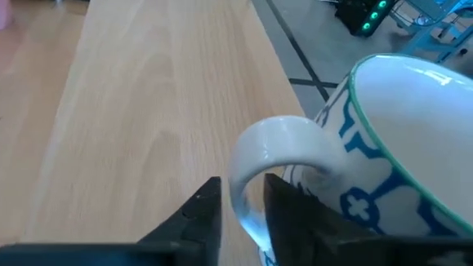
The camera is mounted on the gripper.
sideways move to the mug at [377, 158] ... Right by 3.1 cm
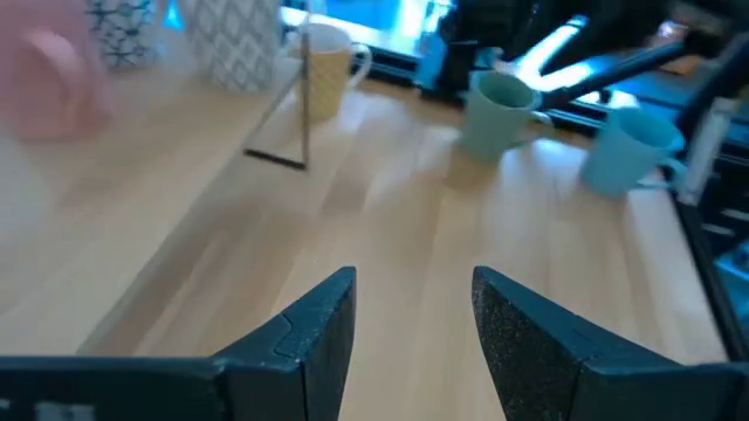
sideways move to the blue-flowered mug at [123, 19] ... Left by 21.8 cm
